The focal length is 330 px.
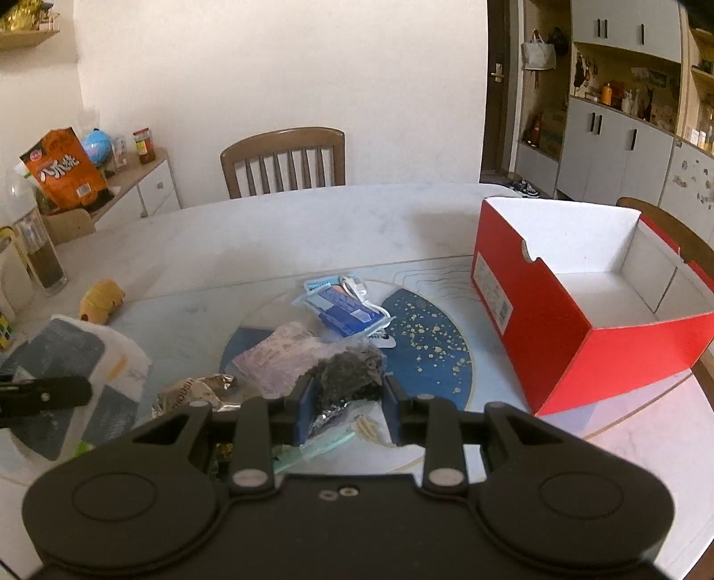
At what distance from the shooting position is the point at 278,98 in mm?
957

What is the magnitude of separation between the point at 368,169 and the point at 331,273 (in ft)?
3.014

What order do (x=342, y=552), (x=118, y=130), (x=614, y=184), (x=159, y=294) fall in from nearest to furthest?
(x=342, y=552) → (x=159, y=294) → (x=118, y=130) → (x=614, y=184)

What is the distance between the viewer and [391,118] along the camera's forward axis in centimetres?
105.9

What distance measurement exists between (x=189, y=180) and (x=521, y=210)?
45.96 inches

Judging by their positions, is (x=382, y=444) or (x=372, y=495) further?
(x=382, y=444)

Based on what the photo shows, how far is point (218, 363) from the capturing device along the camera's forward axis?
0.292 meters

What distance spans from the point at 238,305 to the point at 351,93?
97.2cm

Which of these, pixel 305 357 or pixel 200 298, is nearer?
pixel 305 357

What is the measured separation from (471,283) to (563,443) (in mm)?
326

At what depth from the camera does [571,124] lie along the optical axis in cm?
172.3

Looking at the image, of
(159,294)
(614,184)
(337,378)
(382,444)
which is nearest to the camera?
(337,378)

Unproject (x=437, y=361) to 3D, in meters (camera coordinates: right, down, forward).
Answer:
(0.075, 0.049, 0.285)

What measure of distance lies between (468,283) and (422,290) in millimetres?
59

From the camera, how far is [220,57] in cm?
81.8

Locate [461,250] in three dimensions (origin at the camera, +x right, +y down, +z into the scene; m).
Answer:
(0.146, -0.075, 0.425)

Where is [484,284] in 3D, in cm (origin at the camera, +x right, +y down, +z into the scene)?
(14.0, -2.3, 33.1)

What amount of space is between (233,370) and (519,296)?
0.253 metres

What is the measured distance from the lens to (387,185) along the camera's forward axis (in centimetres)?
60.3

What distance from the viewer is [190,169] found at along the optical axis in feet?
3.473

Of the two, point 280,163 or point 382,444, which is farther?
point 280,163

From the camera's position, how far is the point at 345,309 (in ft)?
0.963

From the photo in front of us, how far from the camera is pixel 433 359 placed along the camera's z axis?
287mm
